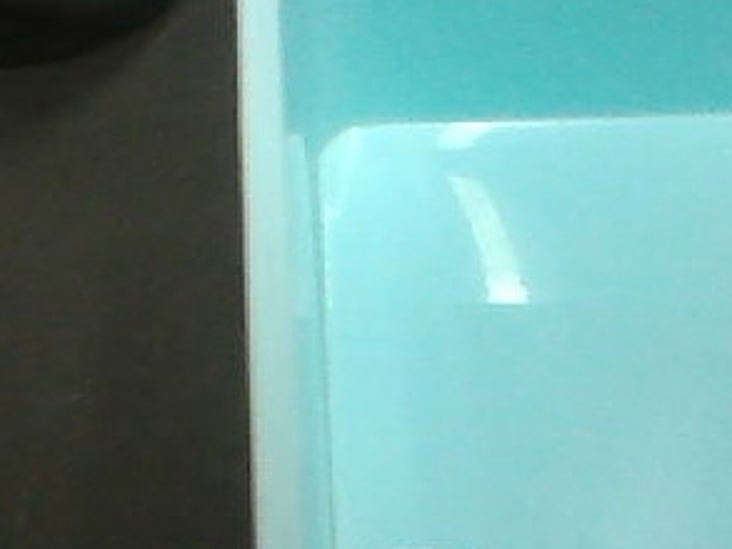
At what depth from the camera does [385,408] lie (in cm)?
21.6

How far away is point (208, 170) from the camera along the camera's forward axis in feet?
2.06

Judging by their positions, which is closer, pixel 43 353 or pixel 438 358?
pixel 438 358

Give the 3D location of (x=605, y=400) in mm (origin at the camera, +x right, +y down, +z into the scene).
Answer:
(41, 22, 215)

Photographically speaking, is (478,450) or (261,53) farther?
(478,450)

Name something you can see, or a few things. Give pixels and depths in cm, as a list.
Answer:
- blue bin (715, 485): 21.0 cm

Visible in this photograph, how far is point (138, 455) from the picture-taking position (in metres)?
0.51

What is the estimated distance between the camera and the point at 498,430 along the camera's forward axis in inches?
8.48

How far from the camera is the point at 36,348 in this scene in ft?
1.80

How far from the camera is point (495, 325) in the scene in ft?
0.73

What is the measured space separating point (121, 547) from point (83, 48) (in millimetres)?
312

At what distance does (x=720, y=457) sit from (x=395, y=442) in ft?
0.18

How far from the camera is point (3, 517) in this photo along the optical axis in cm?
49.7

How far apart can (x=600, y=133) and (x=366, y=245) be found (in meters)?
0.05

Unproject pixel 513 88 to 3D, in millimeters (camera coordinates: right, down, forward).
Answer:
(28, -35, 235)

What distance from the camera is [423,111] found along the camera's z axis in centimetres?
23.7

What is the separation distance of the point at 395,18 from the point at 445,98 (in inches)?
0.75

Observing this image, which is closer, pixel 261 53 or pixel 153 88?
pixel 261 53
